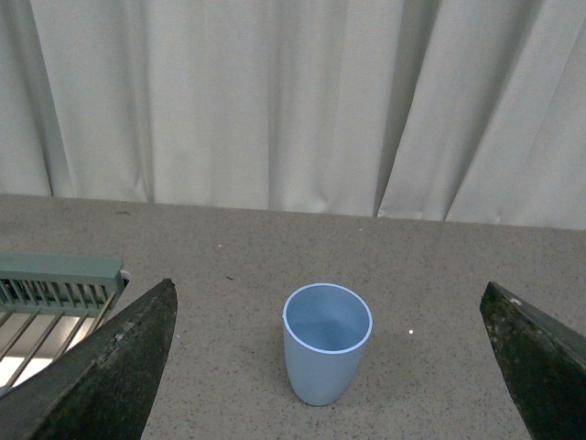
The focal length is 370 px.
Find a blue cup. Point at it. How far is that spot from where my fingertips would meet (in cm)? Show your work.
Where the fingertips would meet: pixel (329, 292), depth ~ 10.2 cm
Blue cup: pixel (326, 318), depth ~ 37.8 cm
Forward = object depth - fingertip depth = 37.8 - 10.2 = 27.6 cm
Right of the fingertips ~ 2.5 cm
Down from the fingertips ~ 7.7 cm
Total distance = sqrt(forward**2 + right**2 + down**2) = sqrt(27.6**2 + 2.5**2 + 7.7**2) = 28.8 cm
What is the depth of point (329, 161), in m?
0.616
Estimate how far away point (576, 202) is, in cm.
64.1
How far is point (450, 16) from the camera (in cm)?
48.4
